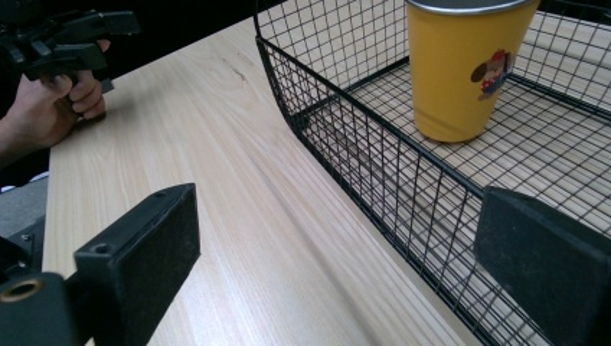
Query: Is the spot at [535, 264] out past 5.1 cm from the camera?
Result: yes
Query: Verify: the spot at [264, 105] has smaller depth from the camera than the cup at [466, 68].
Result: no
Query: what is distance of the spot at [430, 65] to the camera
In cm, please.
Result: 21.2 cm or so.
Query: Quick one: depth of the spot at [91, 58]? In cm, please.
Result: That's 31.7 cm.
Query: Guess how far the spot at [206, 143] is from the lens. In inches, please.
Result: Approximately 13.6 in.
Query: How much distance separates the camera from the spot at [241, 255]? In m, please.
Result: Its depth is about 0.241 m.
